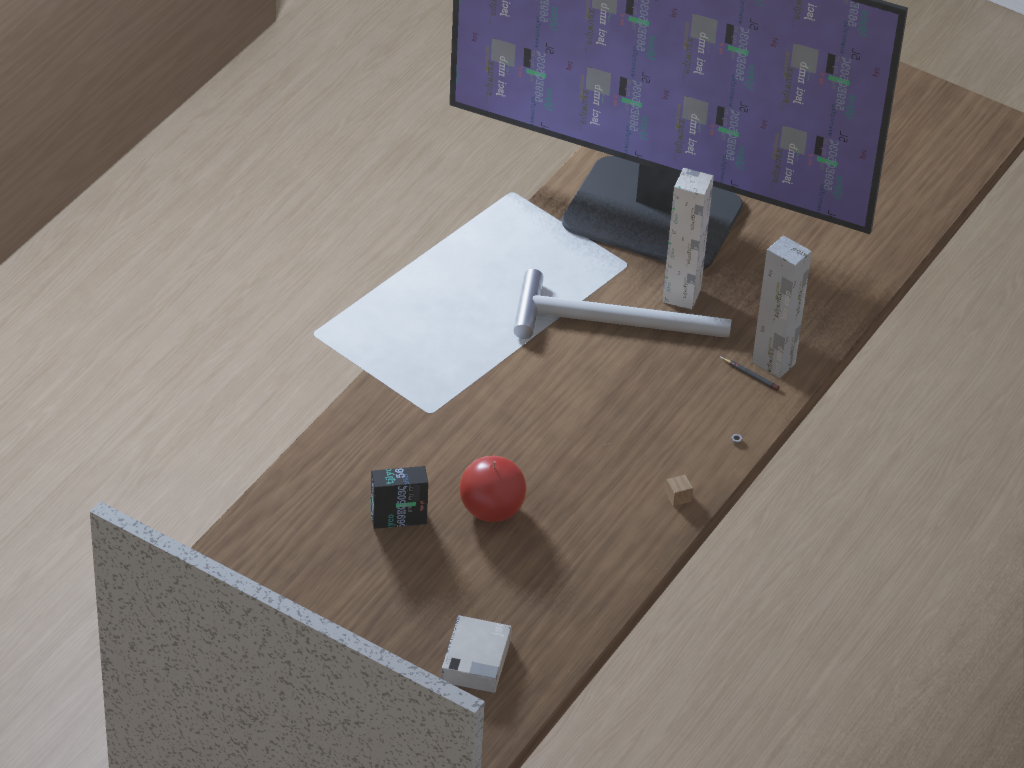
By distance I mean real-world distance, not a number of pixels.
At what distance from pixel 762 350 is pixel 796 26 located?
43.0 centimetres

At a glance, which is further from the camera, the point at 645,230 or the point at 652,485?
the point at 645,230

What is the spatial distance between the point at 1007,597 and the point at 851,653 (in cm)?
28.1

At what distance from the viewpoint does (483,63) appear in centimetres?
443.1

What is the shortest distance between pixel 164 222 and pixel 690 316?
1511 millimetres

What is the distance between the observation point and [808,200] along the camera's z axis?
171.62 inches

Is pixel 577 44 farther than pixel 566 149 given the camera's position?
No

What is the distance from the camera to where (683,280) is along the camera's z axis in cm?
433.4

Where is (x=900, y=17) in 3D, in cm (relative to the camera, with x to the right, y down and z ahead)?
(49.1, -46.4, 409.6)

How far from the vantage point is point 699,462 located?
4.17 meters

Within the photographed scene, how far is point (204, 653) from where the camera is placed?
382.1 centimetres

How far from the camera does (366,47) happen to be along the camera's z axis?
5.92m

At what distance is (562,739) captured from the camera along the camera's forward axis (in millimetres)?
4801

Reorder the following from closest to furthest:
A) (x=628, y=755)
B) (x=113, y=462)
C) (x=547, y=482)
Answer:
1. (x=547, y=482)
2. (x=628, y=755)
3. (x=113, y=462)

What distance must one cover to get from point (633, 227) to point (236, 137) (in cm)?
144.3

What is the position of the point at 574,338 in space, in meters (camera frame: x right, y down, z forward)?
(0.083, -0.061, 4.318)

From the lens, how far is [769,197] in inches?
172.58
